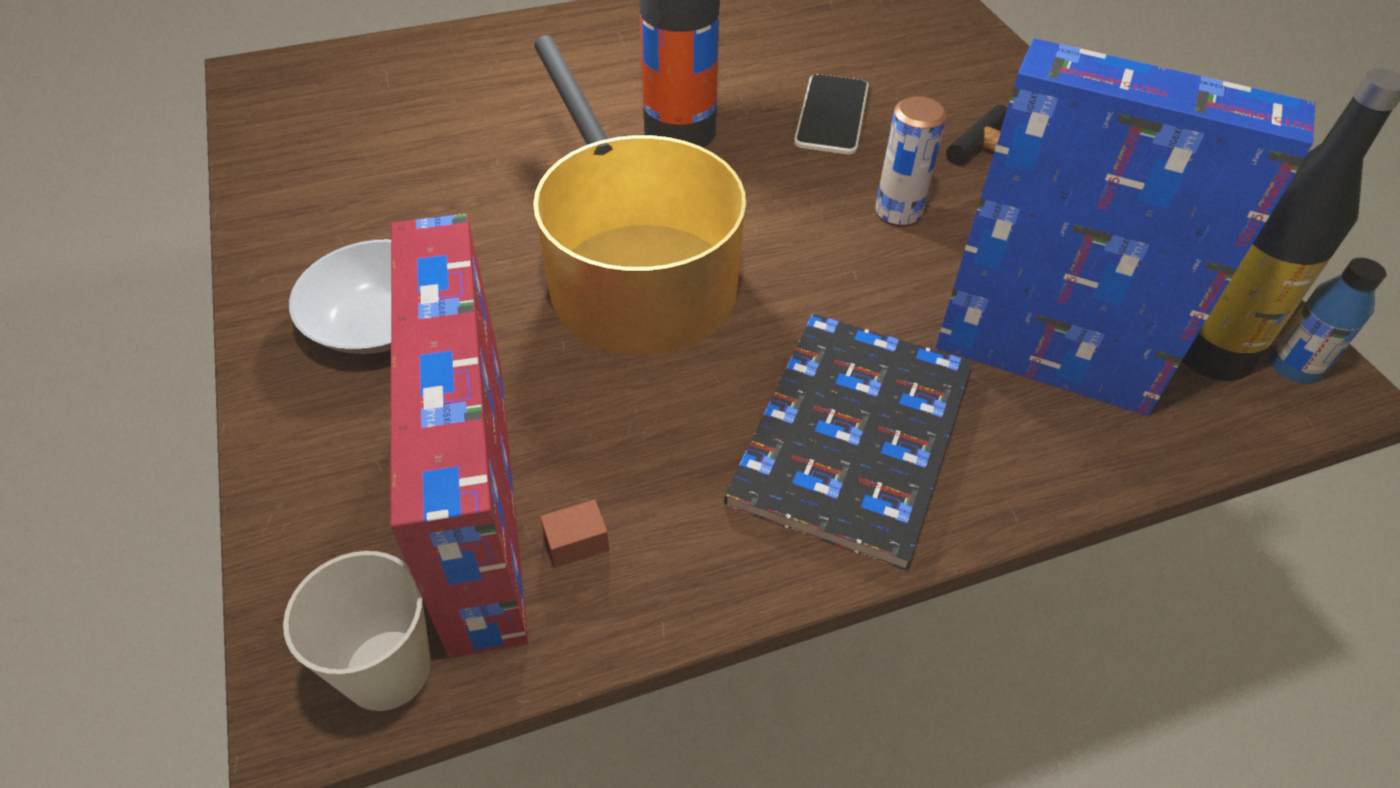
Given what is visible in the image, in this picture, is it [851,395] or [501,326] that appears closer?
[851,395]

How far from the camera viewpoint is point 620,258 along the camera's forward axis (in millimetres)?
1005

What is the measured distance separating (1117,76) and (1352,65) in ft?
8.634

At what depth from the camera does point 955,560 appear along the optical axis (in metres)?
0.780

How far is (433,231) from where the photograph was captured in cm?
74.9

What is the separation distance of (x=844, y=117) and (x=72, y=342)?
1679 mm

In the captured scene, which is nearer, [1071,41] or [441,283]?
[441,283]

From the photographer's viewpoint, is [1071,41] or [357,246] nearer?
[357,246]

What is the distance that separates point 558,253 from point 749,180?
329 millimetres

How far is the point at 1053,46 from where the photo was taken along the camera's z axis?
726mm

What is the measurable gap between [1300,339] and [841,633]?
869mm

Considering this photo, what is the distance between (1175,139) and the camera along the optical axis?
68.7 cm

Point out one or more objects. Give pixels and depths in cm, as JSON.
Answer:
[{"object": "phone", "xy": [832, 114], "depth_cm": 117.4}, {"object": "book", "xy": [852, 440], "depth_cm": 83.8}]

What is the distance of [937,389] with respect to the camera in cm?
87.7

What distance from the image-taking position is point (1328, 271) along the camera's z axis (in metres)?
2.138

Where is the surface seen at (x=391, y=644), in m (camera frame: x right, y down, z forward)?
(-0.236, 0.191, 0.721)

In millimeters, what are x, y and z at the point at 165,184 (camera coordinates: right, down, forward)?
(-1290, -506, 2277)

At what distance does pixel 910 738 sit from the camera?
144.4cm
